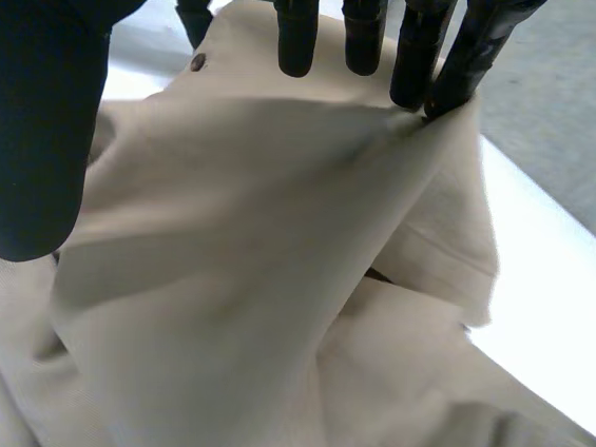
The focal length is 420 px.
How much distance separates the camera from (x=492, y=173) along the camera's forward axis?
70.2 centimetres

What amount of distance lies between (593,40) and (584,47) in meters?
0.013

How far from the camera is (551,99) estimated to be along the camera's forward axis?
2.300 ft

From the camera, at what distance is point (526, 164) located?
73.5cm

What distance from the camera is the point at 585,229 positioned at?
2.182 feet

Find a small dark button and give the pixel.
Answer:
(196, 62)

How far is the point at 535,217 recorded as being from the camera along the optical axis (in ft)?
2.098

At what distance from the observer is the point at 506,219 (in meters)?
0.608

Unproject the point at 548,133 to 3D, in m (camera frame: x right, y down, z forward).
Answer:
(0.419, -0.152, 0.707)

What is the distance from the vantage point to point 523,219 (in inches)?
24.33

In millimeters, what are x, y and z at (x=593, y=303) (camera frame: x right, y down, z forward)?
(365, 98, 525)

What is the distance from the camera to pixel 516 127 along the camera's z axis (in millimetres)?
747

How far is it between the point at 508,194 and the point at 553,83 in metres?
0.208

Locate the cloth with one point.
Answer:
(266,265)
